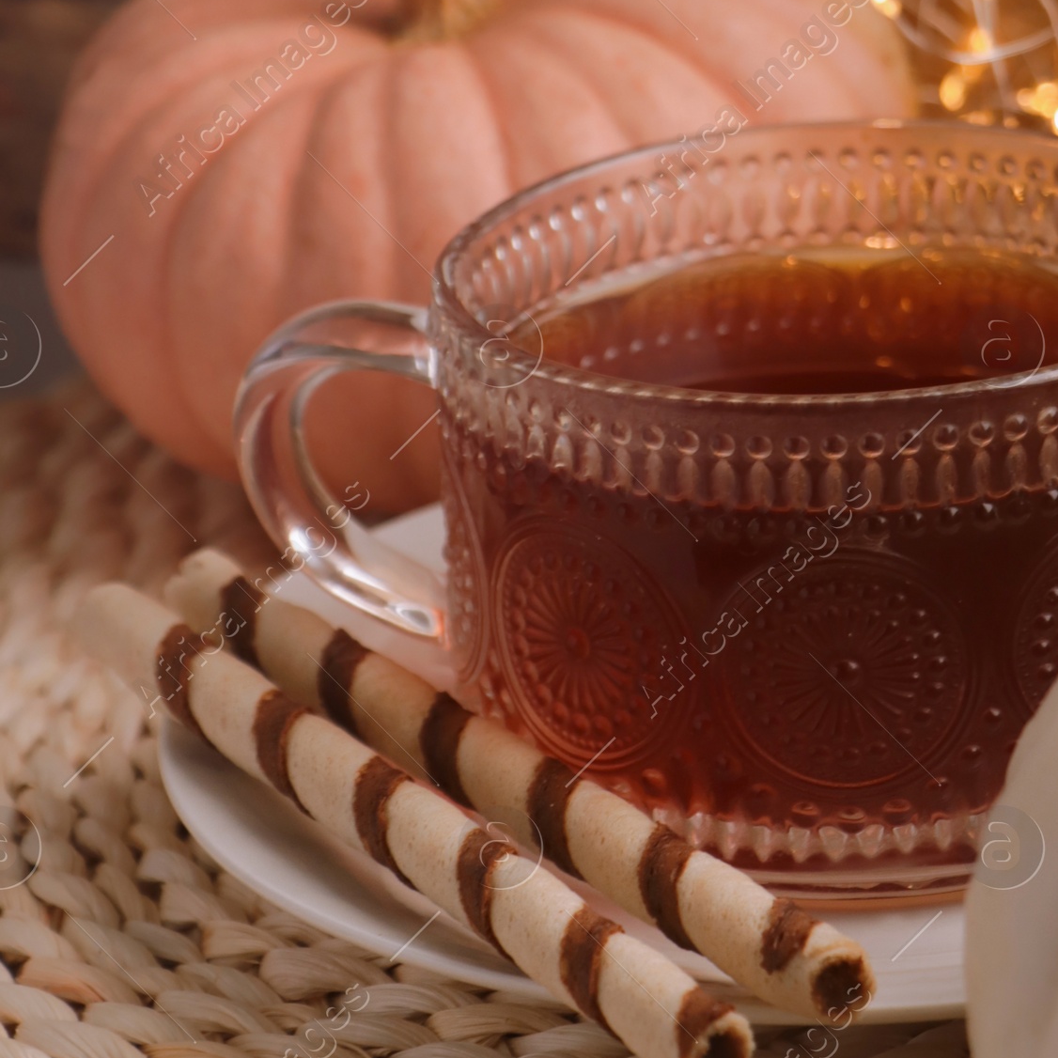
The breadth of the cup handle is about 27 millimeters.
